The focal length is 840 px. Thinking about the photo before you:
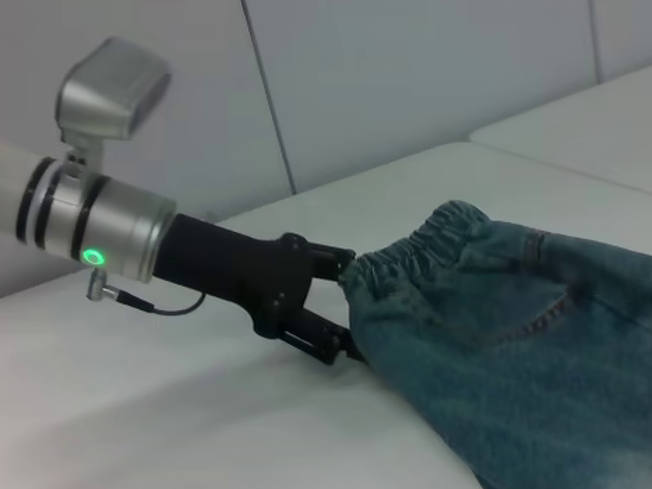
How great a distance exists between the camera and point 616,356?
454 mm

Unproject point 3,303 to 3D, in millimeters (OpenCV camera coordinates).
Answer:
(-293, 54, 775)

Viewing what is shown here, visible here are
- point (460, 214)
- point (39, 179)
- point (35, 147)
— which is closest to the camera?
point (39, 179)

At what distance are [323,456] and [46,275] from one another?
46.8 centimetres

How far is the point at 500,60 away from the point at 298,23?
232mm

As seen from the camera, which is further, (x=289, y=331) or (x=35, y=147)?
(x=35, y=147)

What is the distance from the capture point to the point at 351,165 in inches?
34.55

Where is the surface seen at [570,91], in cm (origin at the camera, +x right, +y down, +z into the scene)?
(27.2, -17.0, 94.2)

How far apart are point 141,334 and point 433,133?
40.8cm

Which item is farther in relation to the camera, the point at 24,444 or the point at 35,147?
the point at 35,147

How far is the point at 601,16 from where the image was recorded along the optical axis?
920 mm

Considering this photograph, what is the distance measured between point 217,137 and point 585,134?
13.96 inches

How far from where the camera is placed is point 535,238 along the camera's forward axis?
1.757 ft

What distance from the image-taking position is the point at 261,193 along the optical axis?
0.855m

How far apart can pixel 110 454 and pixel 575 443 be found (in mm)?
261

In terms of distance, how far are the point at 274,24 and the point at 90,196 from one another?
1.258 ft

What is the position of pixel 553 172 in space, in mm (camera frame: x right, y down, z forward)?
(199, -63, 742)

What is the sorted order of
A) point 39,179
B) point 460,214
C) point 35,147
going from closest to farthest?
point 39,179 → point 460,214 → point 35,147

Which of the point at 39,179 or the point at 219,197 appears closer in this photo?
the point at 39,179

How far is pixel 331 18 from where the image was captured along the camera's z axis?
814mm

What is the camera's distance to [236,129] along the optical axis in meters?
0.821

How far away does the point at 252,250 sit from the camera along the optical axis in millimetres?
496

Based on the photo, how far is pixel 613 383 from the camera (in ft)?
1.428
